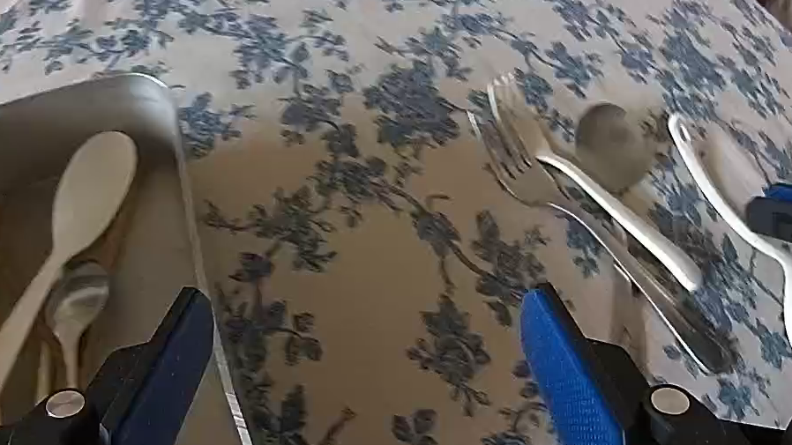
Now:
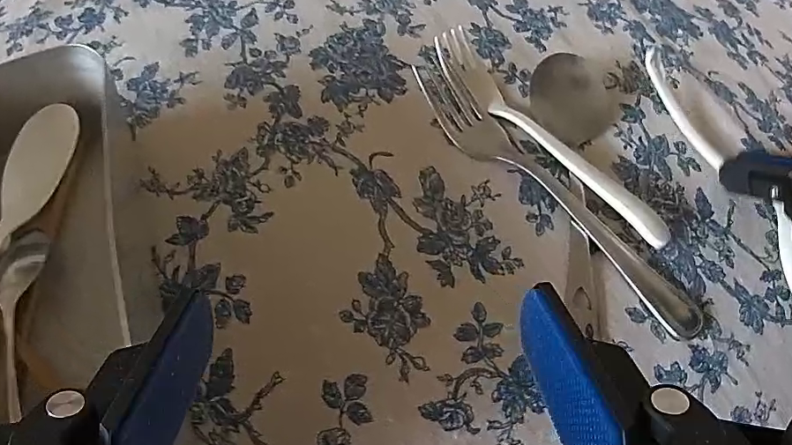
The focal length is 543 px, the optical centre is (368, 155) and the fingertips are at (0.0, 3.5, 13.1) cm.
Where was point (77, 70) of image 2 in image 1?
[136, 99]
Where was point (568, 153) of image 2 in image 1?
[610, 200]
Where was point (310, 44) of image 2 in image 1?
[362, 83]
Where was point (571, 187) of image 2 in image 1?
[614, 232]
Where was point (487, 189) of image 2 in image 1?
[538, 233]
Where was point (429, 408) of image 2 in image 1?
[491, 440]
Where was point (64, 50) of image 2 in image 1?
[122, 78]
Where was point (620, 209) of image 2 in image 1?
[658, 253]
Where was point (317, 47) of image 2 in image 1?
[370, 86]
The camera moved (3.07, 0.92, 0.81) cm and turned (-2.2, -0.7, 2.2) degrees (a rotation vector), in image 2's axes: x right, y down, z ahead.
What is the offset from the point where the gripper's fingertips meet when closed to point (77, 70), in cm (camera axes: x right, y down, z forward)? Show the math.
In image 1: (136, 99)
Lens distortion: too large to triangulate
Estimated depth ~ 21.9 cm
Right of the camera ~ -13.2 cm
Down from the camera ~ -3.9 cm
Offset = (right, down, depth) - fingertips = (-13.2, -3.9, 21.9) - (0.0, 3.5, 13.1) = (-13.2, -7.4, 8.8) cm
Would closing now pinch that exact spot? no
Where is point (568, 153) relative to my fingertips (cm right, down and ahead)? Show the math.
In image 1: (610, 200)
Lens distortion: too large to triangulate
Estimated depth ~ 23.7 cm
Right of the camera ~ 9.1 cm
Down from the camera ~ -0.1 cm
Offset = (right, down, depth) - fingertips = (9.1, -0.1, 23.7) - (0.0, 3.5, 13.1) = (9.1, -3.6, 10.6) cm
Would closing now pinch that exact spot? no
